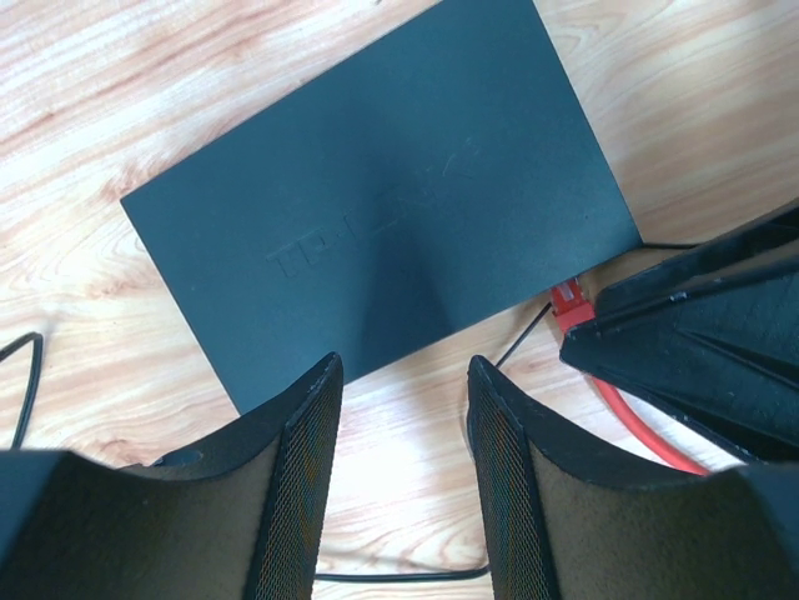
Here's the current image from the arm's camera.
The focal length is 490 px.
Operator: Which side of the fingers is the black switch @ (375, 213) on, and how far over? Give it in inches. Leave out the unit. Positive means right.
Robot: -0.4
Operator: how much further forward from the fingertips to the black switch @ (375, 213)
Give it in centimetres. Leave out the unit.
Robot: 5.0
